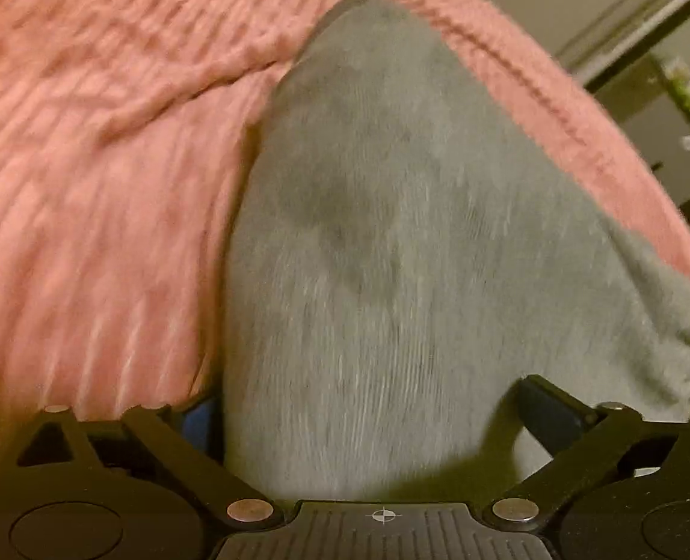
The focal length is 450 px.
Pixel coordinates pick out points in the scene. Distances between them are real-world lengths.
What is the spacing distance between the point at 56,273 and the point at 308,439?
0.098 meters

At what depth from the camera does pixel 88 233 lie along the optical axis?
138 millimetres

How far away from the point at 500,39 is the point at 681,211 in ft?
4.828

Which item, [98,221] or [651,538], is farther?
[98,221]

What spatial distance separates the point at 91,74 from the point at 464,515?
0.207m

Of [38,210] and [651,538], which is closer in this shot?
[651,538]

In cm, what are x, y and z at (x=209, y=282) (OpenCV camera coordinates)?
(-4.8, 0.1, 15.5)

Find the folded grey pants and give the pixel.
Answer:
(381, 259)

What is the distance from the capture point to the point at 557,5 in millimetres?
1404

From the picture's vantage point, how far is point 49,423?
0.079 meters

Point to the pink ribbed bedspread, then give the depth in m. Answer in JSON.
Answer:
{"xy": [50, 145], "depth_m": 0.142}

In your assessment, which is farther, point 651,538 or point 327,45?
point 327,45

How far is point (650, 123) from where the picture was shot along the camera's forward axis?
1170mm

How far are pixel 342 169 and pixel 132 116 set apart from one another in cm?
9.9

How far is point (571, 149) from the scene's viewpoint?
35.5 centimetres

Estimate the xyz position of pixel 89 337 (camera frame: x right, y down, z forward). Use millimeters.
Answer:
(-81, 18, 126)

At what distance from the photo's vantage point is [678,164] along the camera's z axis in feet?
3.995

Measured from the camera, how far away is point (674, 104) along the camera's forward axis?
3.574 feet

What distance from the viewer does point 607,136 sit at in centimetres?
42.5
